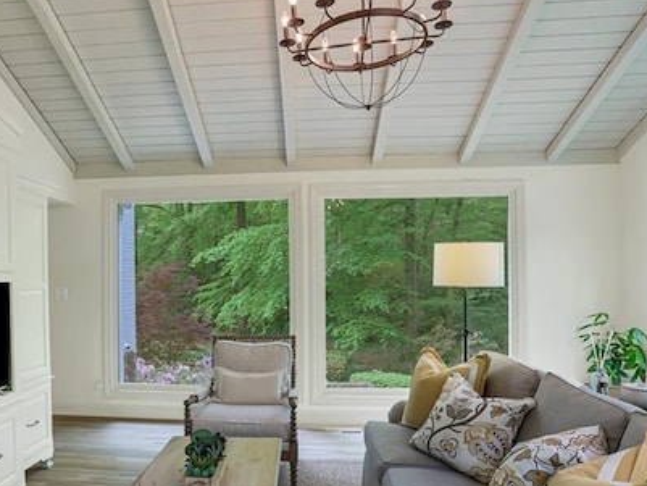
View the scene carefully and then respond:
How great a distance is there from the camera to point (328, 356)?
492 centimetres

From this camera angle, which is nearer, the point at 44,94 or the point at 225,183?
the point at 44,94

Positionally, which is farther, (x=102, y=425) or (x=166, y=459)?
(x=102, y=425)

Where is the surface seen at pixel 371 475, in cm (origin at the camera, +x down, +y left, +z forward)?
(125, -25, 270)

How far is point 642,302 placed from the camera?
4.74 metres

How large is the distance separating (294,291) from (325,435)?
1.35 meters

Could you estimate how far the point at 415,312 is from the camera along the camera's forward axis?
499 centimetres

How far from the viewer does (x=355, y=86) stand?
13.2ft

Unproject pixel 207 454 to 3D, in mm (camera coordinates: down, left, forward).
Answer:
(883, 485, 2002)

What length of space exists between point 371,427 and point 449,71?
2.61 metres

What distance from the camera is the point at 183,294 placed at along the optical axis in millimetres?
5045

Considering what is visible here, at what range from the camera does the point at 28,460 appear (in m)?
3.04

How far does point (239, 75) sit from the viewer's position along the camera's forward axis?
3840 millimetres

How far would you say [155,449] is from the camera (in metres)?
3.89

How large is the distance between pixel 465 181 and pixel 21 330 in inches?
159

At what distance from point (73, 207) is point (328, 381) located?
314cm

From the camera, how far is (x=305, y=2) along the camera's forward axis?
10.9ft

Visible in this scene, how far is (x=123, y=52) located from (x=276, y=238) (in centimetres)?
221

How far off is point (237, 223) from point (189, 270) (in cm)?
70

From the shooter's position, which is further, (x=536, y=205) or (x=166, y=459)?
(x=536, y=205)

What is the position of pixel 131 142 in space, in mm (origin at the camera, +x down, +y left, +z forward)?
(-937, 1800, 4543)

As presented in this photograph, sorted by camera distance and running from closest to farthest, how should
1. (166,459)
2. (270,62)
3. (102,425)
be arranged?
(166,459) < (270,62) < (102,425)

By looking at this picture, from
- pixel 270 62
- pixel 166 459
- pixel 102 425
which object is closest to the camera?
pixel 166 459
